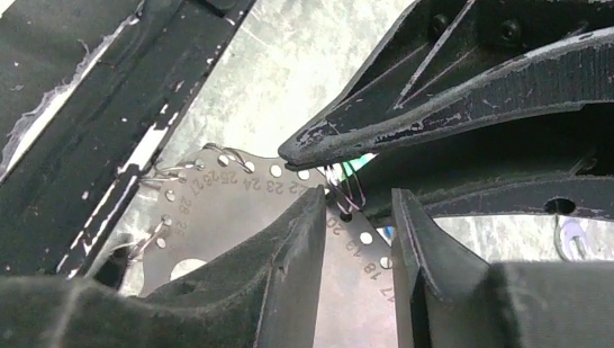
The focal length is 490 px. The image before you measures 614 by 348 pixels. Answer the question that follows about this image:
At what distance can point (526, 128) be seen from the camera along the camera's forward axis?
0.139 meters

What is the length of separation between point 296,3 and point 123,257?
24.4 cm

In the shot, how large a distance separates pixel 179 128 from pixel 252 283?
290mm

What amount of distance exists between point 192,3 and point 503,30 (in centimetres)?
29.3

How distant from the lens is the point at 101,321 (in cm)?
3.8

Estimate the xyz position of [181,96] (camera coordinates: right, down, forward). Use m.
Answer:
(-0.088, -0.056, 0.360)

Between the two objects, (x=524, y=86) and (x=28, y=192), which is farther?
(x=28, y=192)

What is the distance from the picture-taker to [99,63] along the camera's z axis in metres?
0.338

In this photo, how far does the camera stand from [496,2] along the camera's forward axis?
0.137 metres

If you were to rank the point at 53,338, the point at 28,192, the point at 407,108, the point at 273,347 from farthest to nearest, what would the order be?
the point at 28,192, the point at 407,108, the point at 273,347, the point at 53,338

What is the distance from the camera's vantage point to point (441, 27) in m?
0.157

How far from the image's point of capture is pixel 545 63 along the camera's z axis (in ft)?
0.373

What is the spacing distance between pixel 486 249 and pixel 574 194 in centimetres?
34.2

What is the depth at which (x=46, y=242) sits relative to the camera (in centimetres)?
30.9

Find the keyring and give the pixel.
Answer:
(218, 211)

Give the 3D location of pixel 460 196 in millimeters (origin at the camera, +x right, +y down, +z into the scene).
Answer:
(46, 7, 143)

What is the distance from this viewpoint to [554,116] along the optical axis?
0.135m

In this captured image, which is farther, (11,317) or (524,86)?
(524,86)
